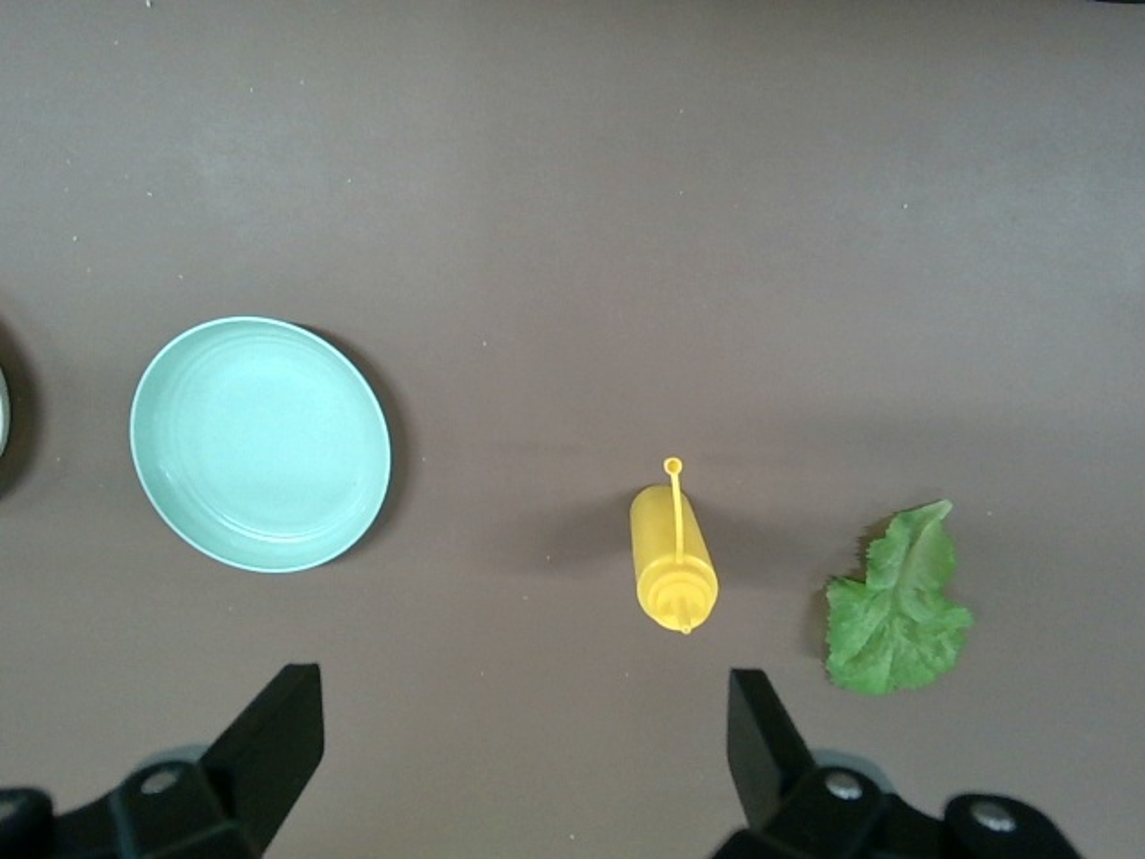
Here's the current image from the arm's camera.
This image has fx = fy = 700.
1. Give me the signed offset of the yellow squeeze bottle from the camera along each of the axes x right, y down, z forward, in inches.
(2.2, 3.4, 15.5)
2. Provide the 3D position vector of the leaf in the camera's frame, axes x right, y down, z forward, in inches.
(10.1, 6.4, 21.6)
